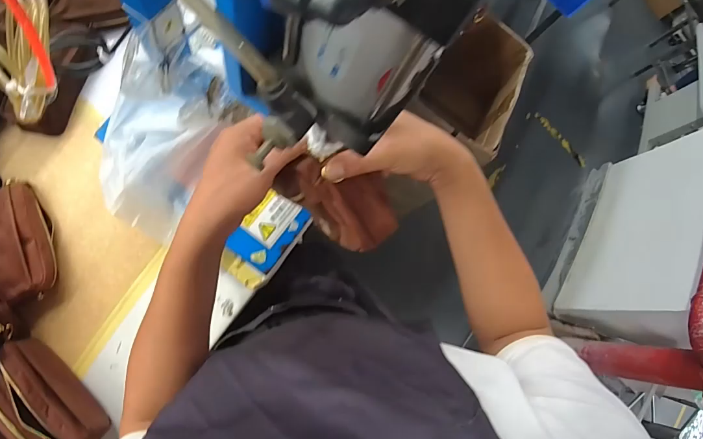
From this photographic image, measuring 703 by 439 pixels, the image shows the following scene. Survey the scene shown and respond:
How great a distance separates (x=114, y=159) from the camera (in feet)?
1.561

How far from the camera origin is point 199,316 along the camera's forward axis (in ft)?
1.095

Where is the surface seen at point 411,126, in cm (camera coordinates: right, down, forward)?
(5.5, -8.3, 35.3)

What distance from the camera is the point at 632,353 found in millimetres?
942

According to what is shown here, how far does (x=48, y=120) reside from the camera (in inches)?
19.22

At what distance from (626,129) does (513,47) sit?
1.319 meters

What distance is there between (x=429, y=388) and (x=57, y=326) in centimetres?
56.6

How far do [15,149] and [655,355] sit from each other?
1582 millimetres

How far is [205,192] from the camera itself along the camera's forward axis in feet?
1.004

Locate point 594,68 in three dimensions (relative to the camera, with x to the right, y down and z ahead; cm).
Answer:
(135.5, -81.3, 178.5)

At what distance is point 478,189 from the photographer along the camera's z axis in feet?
1.246

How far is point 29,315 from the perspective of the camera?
0.448 metres

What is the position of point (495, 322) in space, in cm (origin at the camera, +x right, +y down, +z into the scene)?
(15.0, 10.5, 38.5)

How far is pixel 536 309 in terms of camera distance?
1.245 feet

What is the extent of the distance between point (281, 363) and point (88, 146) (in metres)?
0.489

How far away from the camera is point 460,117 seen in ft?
3.605
